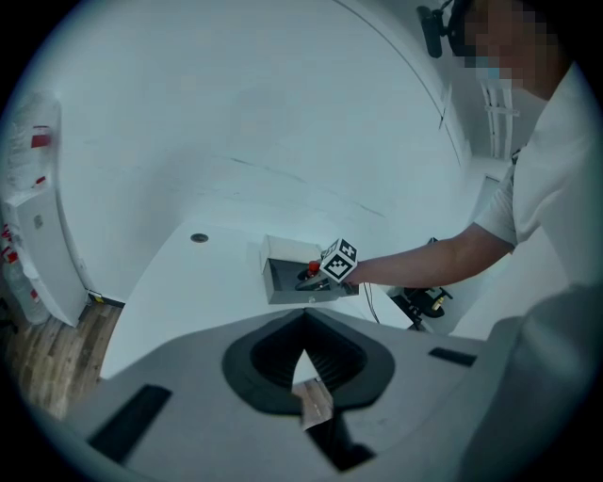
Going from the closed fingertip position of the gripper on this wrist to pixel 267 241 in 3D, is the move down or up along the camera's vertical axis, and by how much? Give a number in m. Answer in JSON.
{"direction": "up", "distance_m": 0.047}

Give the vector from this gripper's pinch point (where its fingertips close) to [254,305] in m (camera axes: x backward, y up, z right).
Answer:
(-0.220, -0.113, -0.129)

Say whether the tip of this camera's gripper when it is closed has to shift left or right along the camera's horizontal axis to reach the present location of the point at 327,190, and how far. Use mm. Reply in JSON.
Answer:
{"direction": "right", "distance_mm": 114}

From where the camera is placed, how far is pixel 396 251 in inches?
47.45

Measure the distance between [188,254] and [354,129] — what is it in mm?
868

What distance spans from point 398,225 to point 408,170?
1.409ft

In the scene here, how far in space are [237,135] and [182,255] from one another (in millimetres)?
472

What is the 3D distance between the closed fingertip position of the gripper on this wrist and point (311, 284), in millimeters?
277

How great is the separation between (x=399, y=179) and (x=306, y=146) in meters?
0.688

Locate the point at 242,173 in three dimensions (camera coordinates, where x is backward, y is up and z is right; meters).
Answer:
(-0.518, 0.268, -0.243)

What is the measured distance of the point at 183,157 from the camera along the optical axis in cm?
39.8

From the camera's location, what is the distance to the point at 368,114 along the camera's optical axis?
54.2 cm

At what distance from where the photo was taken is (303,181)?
0.619 meters

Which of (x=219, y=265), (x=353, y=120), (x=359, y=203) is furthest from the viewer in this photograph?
(x=359, y=203)

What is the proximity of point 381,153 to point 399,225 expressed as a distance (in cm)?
61.7

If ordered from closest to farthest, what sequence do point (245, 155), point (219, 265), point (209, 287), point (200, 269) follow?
point (209, 287)
point (200, 269)
point (219, 265)
point (245, 155)

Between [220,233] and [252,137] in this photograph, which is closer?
[252,137]

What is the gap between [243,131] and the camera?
0.439 meters

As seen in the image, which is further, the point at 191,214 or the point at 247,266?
the point at 191,214

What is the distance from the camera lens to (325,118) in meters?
0.505

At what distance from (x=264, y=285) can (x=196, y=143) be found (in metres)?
0.572

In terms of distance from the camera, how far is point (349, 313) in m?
0.414

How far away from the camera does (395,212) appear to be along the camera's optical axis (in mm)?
934

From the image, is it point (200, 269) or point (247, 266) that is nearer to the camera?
point (200, 269)

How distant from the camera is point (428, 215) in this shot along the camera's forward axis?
1.149m

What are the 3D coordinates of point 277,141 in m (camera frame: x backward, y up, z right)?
(-0.502, 0.397, -0.103)

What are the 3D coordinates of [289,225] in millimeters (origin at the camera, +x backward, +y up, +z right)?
(-703, 72, -66)
